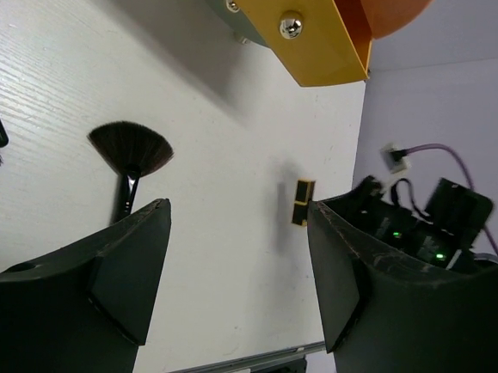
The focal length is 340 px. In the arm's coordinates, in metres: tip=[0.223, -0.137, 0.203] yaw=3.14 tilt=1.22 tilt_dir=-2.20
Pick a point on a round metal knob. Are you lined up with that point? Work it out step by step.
Round metal knob: pixel (292, 21)
Spot straight below the gripper: (31, 189)
Gap right in the picture ≈ 0.138 m
Gap up in the picture ≈ 0.139 m
Picture right, in the arm's axes = (cos(yaw), sin(yaw)) = (cos(3.14), sin(3.14)) = (-1.000, 0.002)
Picture up, in the arm's axes = (-sin(yaw), cos(yaw)) = (-0.002, -1.000)
Move = gap right · picture right + gap up · picture up = 0.138 · (-1.000, 0.002) + 0.139 · (-0.002, -1.000) = (-0.138, -0.139) m
Goal = tip + move = (0.223, -0.137) + (-0.138, -0.139) = (0.085, -0.276) m
Length of the move = √((-0.138)² + (-0.139)²) = 0.196 m
Lined up (within 0.02 m)? 0.196 ≥ 0.02, so no
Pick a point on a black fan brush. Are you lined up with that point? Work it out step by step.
Black fan brush: pixel (131, 147)
Spot straight below the gripper: (31, 189)
Gap right in the picture ≈ 0.080 m
Gap up in the picture ≈ 0.034 m
Picture right, in the arm's axes = (cos(yaw), sin(yaw)) = (cos(3.14), sin(3.14)) = (-1.000, 0.002)
Picture up, in the arm's axes = (-sin(yaw), cos(yaw)) = (-0.002, -1.000)
Move = gap right · picture right + gap up · picture up = 0.080 · (-1.000, 0.002) + 0.034 · (-0.002, -1.000) = (-0.080, -0.034) m
Goal = tip + move = (0.223, -0.137) + (-0.080, -0.034) = (0.143, -0.171) m
Length of the move = √((-0.080)² + (-0.034)²) = 0.087 m
Lined up (within 0.02 m)? 0.087 ≥ 0.02, so no
